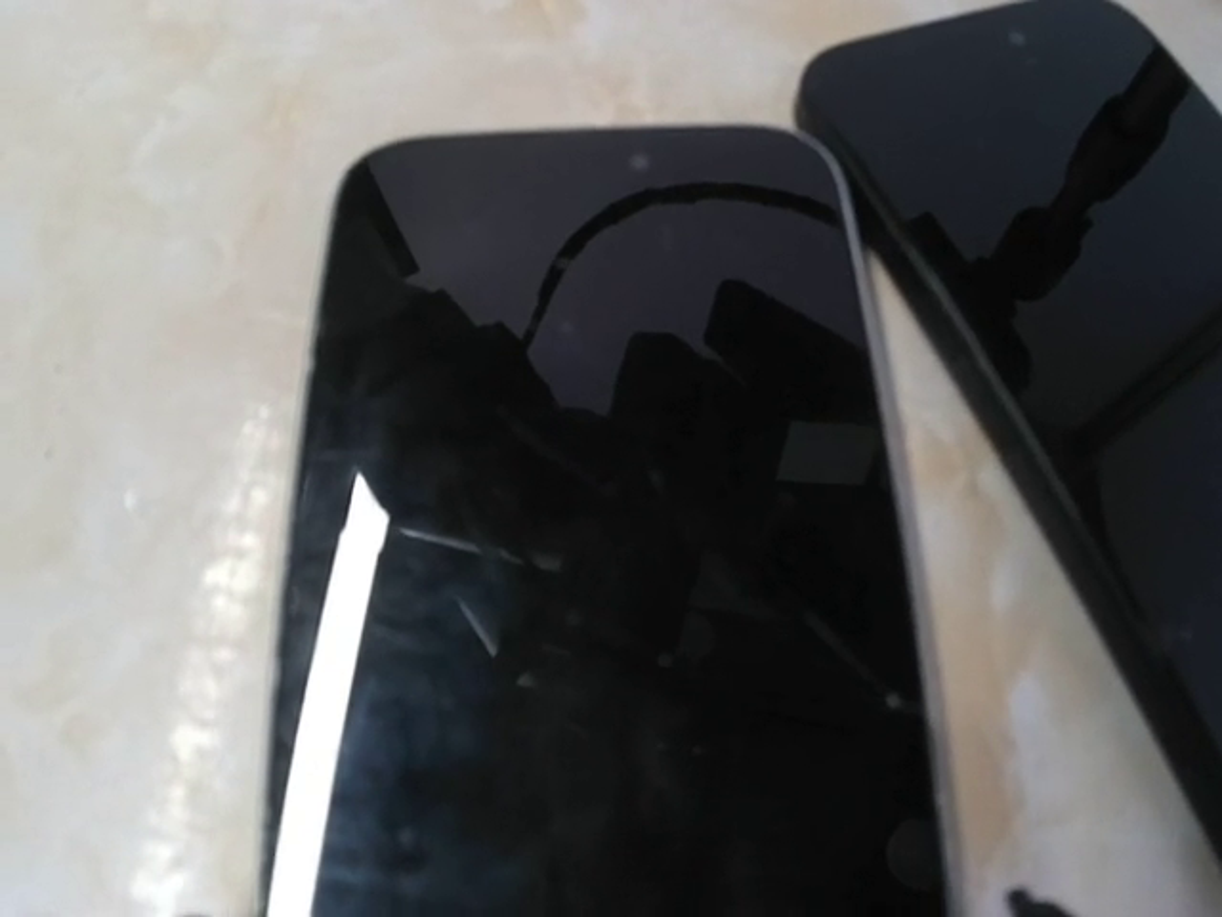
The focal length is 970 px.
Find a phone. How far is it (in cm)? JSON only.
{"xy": [600, 669], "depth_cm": 10.1}
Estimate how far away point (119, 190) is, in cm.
13.6
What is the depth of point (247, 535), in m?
0.115
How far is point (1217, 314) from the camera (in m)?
0.127
